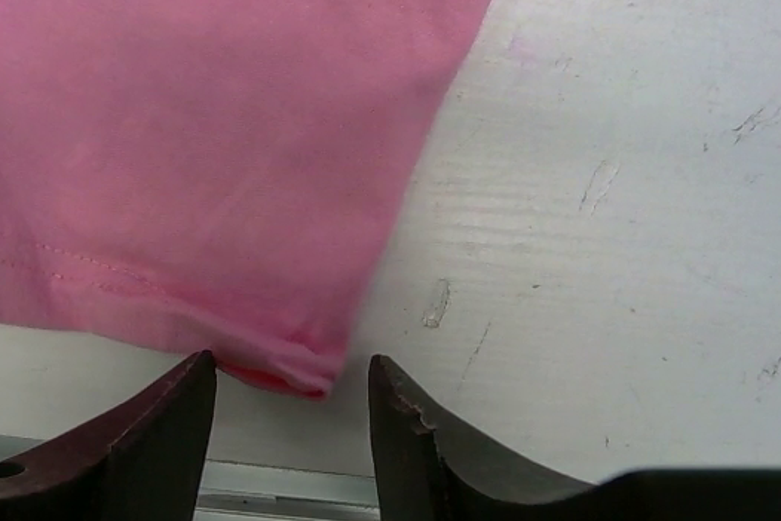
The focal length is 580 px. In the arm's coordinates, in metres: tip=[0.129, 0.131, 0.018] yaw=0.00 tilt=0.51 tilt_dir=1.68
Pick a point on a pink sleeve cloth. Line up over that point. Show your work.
Pink sleeve cloth: at (141, 141)
Where the gripper would land: (292, 363)
Offset right in the image ≈ -0.035 m
Offset up in the image ≈ 0.056 m
Image right, in the arm's axes = (cos(yaw), sin(yaw)) = (cos(0.00), sin(0.00)) = (1.000, 0.000)
Image up, in the arm's axes = (-sin(yaw), cos(yaw)) = (0.000, 1.000)
Move = offset right * image right + offset up * image up = -0.035 * (1.000, 0.000) + 0.056 * (0.000, 1.000) = (-0.035, 0.056) m
Goal = tip + move = (0.129, 0.131) + (-0.035, 0.056) = (0.094, 0.187) m
Length of the move = sqrt((-0.035)^2 + 0.056^2) = 0.066 m
Lined up before moving (within 0.02 m)? 0.066 >= 0.02, so no
